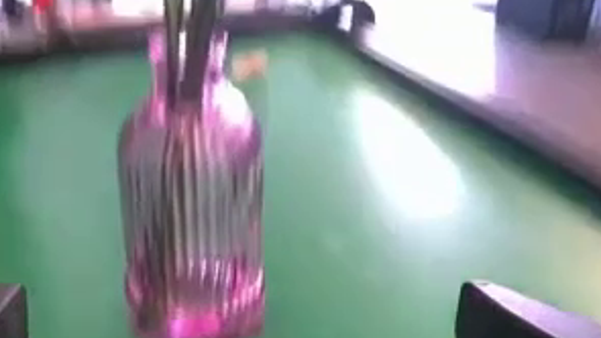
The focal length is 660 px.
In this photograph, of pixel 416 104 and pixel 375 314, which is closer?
pixel 375 314

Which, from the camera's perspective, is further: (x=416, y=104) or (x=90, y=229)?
(x=416, y=104)

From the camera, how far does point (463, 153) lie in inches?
18.67

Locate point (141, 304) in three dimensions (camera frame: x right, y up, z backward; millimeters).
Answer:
(-71, -61, -287)

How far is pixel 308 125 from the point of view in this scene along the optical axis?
50.7 cm

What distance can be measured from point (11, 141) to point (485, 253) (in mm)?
331

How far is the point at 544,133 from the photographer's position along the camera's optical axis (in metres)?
0.468

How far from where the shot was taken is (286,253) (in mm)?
354

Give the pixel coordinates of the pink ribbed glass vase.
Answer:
(194, 231)

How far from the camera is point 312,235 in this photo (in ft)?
1.221

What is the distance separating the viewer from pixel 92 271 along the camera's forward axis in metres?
0.329

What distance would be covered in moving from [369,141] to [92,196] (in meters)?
0.200

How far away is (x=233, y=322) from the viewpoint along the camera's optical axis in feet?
0.937

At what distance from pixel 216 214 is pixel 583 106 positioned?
283.7cm

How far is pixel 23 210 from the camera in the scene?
1.245 feet

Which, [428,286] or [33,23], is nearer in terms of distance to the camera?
[428,286]

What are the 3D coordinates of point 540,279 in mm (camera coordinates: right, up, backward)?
(118, -56, -348)

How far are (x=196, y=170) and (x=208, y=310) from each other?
6.4 centimetres
